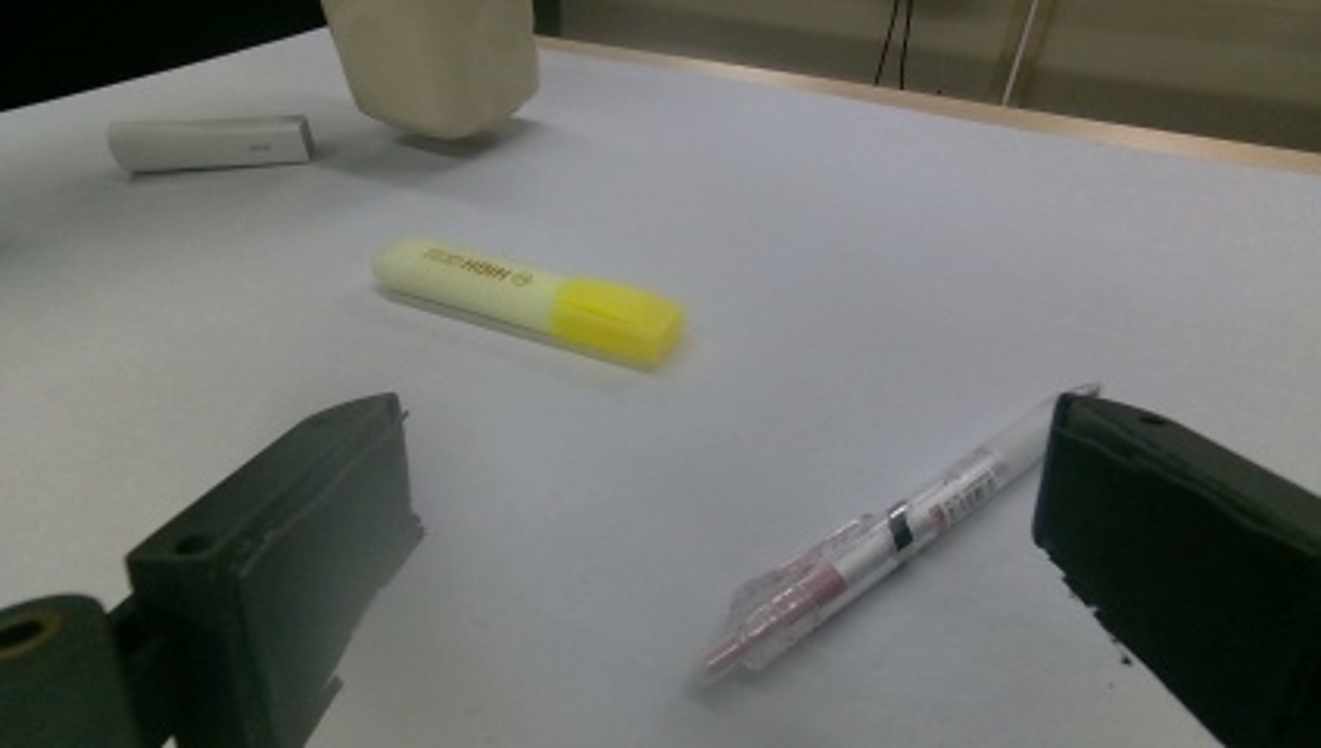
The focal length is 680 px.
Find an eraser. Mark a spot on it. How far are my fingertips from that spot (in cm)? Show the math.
Where the fingertips would meet: pixel (713, 412), depth ~ 11.2 cm
Eraser: pixel (204, 144), depth ~ 33.9 cm
Forward = object depth - fingertip depth = 33.9 - 11.2 = 22.7 cm
Right of the fingertips ~ -23.9 cm
Down from the fingertips ~ -12.2 cm
Distance = sqrt(forward**2 + right**2 + down**2) = sqrt(22.7**2 + (-23.9)**2 + (-12.2)**2) = 35.1 cm
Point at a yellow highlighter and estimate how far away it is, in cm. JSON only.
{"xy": [602, 316], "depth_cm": 22.1}
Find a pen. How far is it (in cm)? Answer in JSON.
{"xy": [799, 593], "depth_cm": 14.9}
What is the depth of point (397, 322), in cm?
24.2
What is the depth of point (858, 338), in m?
0.231
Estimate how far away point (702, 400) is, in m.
0.208
